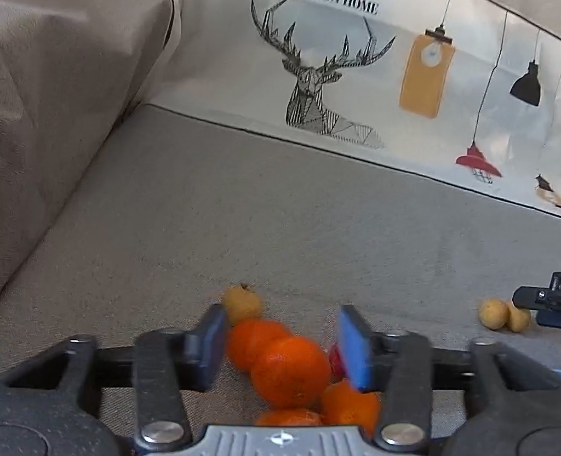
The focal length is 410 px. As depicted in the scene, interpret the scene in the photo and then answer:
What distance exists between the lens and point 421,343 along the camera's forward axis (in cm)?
9.5

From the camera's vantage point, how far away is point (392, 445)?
5.9cm

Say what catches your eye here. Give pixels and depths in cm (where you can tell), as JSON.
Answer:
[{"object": "small red fruit", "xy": [336, 359]}, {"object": "grey sofa seat", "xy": [242, 223], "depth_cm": 32.1}, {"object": "yellow-brown fruit", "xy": [242, 302], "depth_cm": 24.0}]

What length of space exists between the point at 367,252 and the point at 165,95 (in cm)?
28.3

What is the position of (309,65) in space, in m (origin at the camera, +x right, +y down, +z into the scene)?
(0.036, -0.206, 0.491)

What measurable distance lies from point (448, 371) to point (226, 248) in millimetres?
222

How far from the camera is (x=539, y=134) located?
532mm

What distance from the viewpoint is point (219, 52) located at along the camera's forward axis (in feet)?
1.561

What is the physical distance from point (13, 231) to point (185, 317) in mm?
115

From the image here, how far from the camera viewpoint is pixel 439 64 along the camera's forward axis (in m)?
0.494

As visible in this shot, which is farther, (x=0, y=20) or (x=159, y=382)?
(x=0, y=20)

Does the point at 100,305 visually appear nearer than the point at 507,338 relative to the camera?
Yes

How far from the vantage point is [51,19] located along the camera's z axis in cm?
18.8

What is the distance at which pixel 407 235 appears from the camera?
1.212ft

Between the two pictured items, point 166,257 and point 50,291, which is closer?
point 50,291

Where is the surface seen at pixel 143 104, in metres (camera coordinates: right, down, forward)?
(-0.146, -0.129, 0.403)

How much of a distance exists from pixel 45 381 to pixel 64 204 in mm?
210

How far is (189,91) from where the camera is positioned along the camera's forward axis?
0.454 metres
